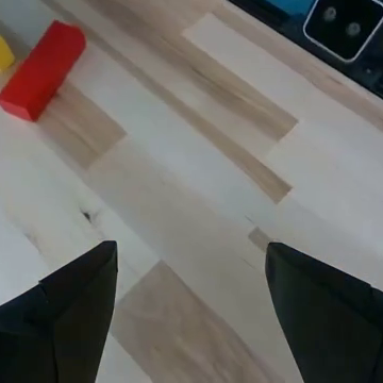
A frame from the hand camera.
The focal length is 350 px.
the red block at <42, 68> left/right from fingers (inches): 3.6 to the left
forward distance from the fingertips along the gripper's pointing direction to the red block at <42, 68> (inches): 5.9
